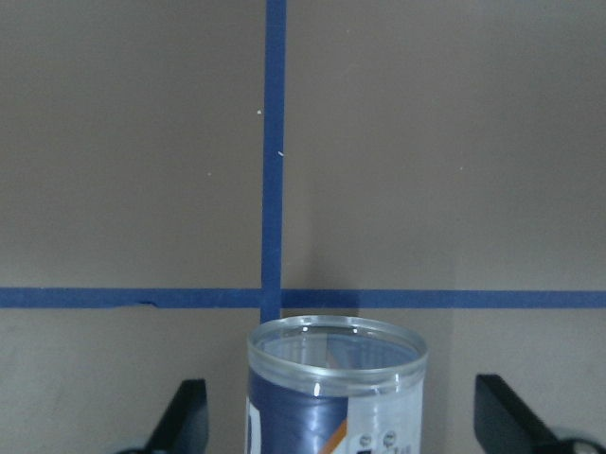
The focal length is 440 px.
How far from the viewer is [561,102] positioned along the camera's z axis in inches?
9.20

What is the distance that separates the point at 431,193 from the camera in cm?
22.7

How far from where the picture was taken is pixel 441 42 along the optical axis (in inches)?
8.79

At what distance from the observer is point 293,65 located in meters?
0.21

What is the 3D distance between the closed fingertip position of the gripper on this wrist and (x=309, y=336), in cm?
6.1

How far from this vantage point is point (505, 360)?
0.24 metres

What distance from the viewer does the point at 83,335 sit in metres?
0.21

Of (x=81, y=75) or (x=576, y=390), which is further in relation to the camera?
(x=576, y=390)

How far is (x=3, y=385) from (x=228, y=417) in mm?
107

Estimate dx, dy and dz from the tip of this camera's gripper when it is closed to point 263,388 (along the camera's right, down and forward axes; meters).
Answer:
(-0.027, 0.002, 0.004)

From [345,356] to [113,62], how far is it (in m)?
0.18

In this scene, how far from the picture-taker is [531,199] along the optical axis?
0.769 ft

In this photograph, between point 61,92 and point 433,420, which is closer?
point 61,92

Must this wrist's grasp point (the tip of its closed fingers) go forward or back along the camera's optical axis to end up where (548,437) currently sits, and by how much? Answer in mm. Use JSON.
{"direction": "back", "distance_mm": 50}

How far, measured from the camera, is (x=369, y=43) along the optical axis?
0.22 m

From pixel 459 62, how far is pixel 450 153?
47 millimetres

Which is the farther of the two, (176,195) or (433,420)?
(433,420)

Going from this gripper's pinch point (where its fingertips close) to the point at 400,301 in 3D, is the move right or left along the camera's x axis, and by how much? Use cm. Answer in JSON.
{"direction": "right", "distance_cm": 3.7}

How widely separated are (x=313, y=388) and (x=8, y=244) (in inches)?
6.15

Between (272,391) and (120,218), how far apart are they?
0.360 feet

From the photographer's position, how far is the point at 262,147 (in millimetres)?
215

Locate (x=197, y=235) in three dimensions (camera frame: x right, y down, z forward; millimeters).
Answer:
(-52, 3, 213)

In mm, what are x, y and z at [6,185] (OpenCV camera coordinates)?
(-137, -20, 201)

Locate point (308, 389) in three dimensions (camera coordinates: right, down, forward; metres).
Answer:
(0.001, 0.056, 0.154)

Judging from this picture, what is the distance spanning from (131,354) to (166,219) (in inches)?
2.65
